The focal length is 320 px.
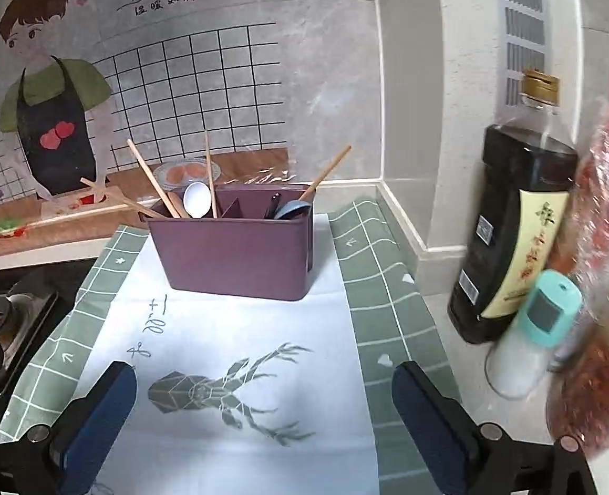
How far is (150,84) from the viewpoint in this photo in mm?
397

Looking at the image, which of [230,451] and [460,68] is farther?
[460,68]

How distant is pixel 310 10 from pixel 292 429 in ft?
1.62

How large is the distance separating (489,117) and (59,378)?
524 millimetres

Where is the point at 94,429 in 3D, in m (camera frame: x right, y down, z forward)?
(-0.056, 0.049, 0.064)

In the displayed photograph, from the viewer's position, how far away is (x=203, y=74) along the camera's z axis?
40.0cm

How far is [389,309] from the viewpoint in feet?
1.13

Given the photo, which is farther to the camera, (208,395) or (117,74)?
(117,74)

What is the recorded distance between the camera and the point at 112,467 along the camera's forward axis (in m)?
0.19

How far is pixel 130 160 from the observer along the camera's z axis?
0.46 metres

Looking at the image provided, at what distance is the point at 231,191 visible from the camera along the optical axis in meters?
0.39

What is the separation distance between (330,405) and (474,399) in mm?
140

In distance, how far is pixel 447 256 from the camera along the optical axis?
345mm

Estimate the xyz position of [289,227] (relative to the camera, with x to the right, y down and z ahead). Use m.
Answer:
(-0.015, -0.019, 0.315)

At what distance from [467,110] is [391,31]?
0.17 metres

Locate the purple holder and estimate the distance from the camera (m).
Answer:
[234,251], 0.341 m

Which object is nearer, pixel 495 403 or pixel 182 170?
pixel 495 403

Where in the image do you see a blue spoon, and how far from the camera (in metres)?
[292,209], 0.314 metres

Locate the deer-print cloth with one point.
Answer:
(224, 466)

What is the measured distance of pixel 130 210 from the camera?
1.632 feet
